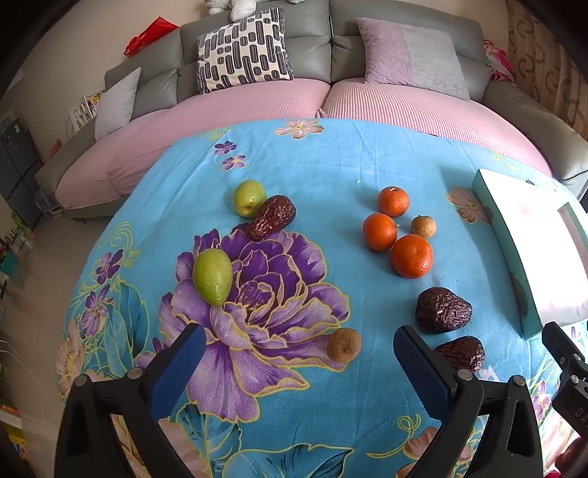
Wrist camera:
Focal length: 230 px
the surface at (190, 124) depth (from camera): 20 inches
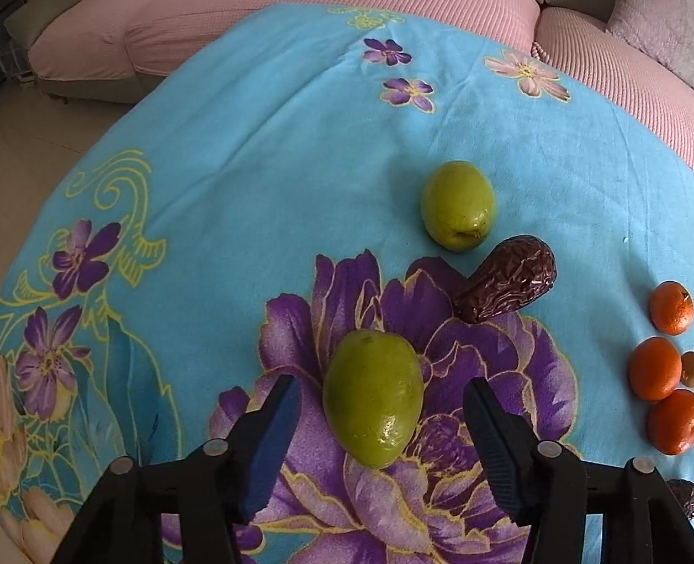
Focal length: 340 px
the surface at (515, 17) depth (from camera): 14 inches
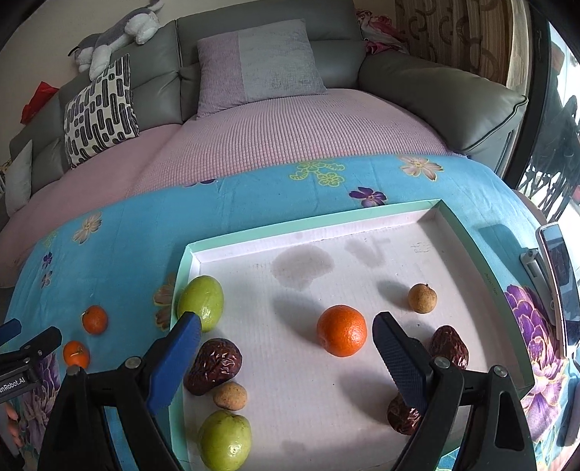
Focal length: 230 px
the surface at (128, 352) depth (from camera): 7 inches
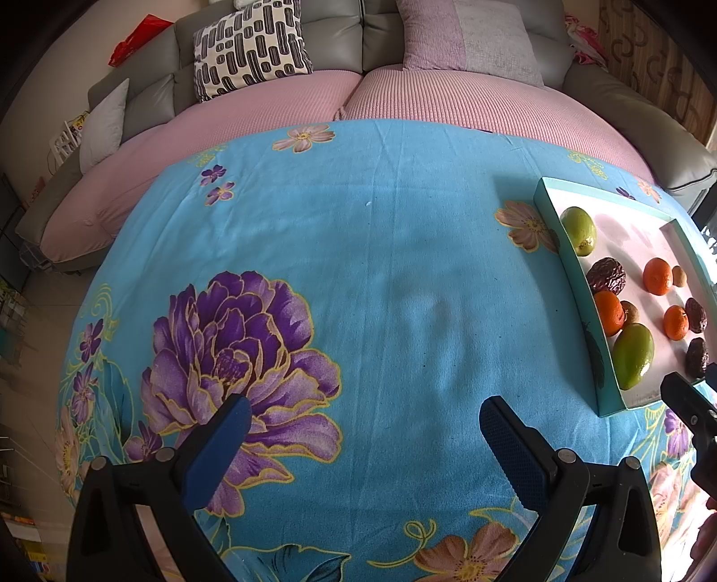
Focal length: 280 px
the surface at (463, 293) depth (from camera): 8 inches
